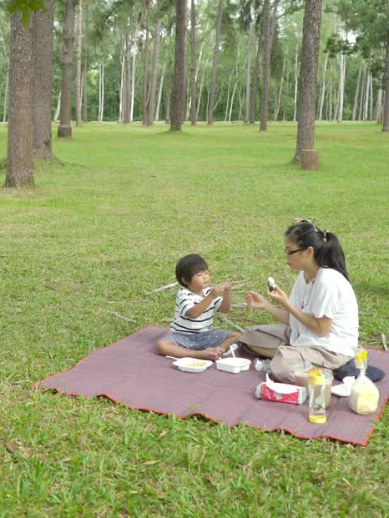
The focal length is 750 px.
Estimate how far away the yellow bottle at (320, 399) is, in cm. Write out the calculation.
Edges: (319, 367), (317, 424)
Actual span ~ 32.8 cm
Span in pixels = sqrt((319 - 317)**2 + (424 - 367)**2) = 57 px
Depth = focal length * actual span / span in pixels = 750 * 32.8 / 57 = 431.6 cm
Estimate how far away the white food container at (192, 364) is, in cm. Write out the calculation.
Edges: (172, 362), (208, 367)
Actual span ~ 25.4 cm
Span in pixels = sqrt((208 - 172)**2 + (367 - 362)**2) = 36 px
Depth = focal length * actual span / span in pixels = 750 * 25.4 / 36 = 529.2 cm
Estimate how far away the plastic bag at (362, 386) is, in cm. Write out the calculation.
Edges: (366, 351), (357, 414)
Actual span ~ 37.4 cm
Span in pixels = sqrt((366 - 357)**2 + (414 - 351)**2) = 64 px
Depth = focal length * actual span / span in pixels = 750 * 37.4 / 64 = 438.3 cm
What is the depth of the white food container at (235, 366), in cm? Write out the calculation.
Edges: (215, 365), (250, 365)
Actual span ~ 24.5 cm
Span in pixels = 250 - 215 = 35 px
Depth = focal length * actual span / span in pixels = 750 * 24.5 / 35 = 525.0 cm
